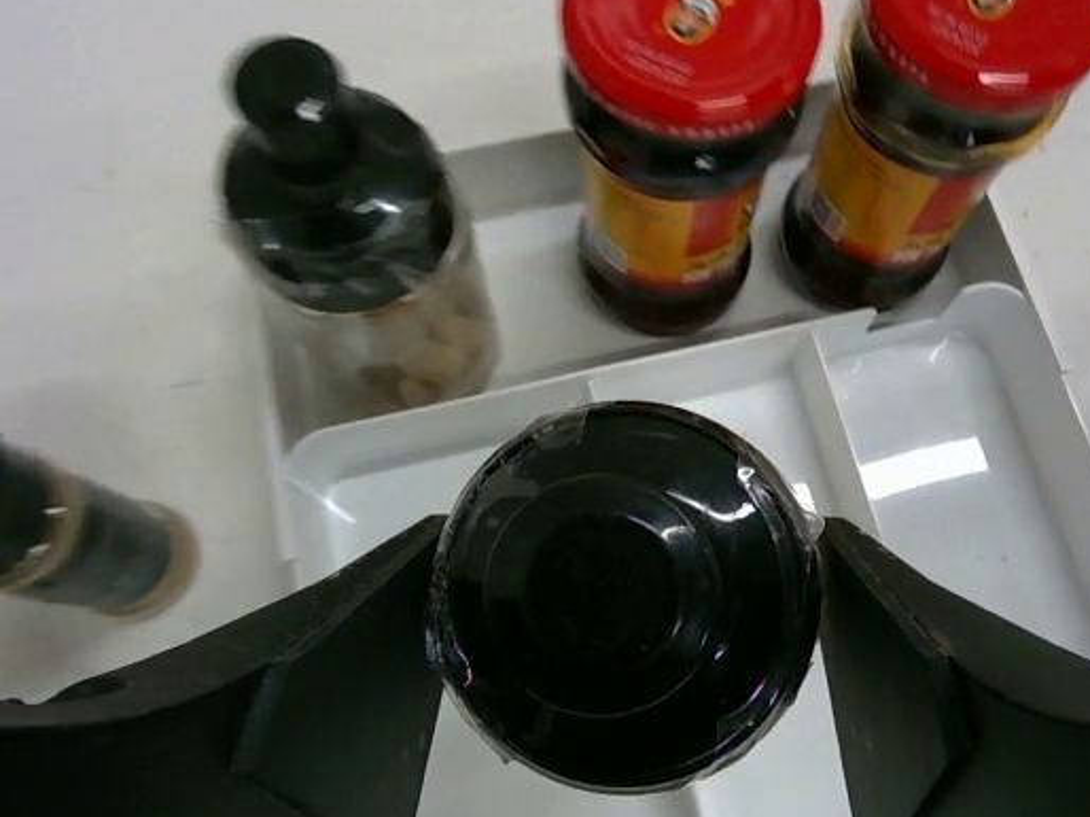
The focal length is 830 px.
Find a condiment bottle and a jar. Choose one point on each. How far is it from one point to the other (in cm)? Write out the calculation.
Condiment bottle: at (346, 215), depth ≈ 20.4 cm
Jar: at (978, 24), depth ≈ 20.5 cm
Offset in the image plane ≈ 16.5 cm
Depth offset = 20.5 - 20.4 = 0.1 cm
Distance = sqrt(offset in the image plane^2 + depth offset^2) = sqrt(16.5^2 + 0.1^2) = 16.5 cm
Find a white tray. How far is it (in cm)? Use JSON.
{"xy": [925, 427], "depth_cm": 31.6}
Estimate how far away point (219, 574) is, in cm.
28.7
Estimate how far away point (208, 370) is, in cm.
30.8
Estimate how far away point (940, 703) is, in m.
0.08
